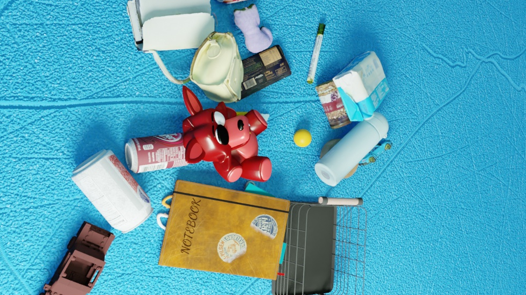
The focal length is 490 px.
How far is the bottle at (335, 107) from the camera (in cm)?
113.6
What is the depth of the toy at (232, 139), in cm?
92.8
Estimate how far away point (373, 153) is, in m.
1.185
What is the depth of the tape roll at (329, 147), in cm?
115.5
